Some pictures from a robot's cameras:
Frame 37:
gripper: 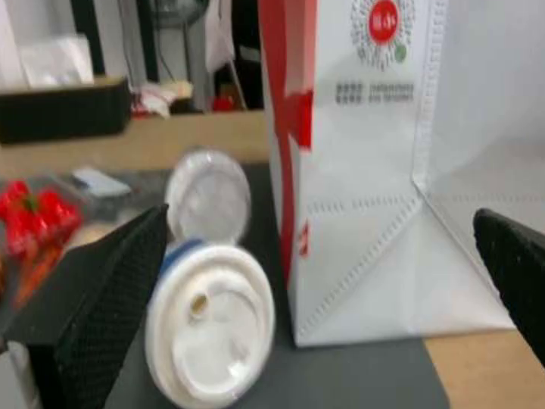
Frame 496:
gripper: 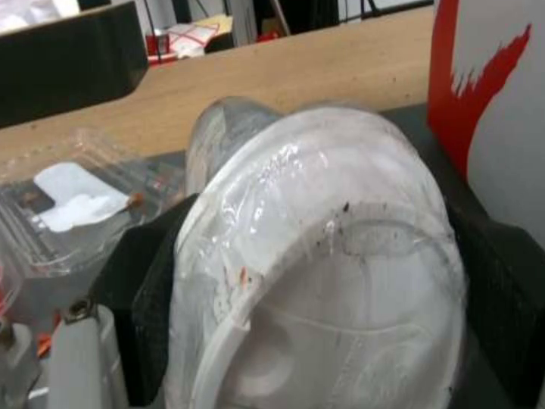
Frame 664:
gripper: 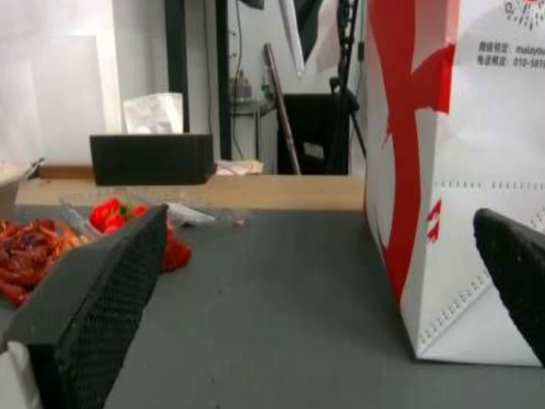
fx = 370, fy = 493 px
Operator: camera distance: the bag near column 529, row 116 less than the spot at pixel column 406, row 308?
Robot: yes
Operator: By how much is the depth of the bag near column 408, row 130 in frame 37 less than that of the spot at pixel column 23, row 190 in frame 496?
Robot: 81 mm
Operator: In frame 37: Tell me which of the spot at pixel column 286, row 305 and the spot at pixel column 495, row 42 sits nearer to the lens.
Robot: the spot at pixel column 495, row 42
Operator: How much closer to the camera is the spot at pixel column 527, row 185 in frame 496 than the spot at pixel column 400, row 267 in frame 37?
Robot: 146 mm
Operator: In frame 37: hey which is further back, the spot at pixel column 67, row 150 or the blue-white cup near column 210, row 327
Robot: the spot at pixel column 67, row 150
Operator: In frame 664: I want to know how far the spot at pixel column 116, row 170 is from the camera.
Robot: roughly 778 mm
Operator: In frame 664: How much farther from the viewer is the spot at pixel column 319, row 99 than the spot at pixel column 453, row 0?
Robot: roughly 2406 mm
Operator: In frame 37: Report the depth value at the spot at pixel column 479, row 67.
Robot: roughly 244 mm
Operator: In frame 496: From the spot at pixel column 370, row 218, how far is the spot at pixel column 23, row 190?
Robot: roughly 354 mm
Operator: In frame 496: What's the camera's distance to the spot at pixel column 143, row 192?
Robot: roughly 292 mm
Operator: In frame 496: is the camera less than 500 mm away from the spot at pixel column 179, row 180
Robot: yes
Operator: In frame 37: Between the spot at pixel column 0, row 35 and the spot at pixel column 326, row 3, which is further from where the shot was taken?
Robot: the spot at pixel column 0, row 35
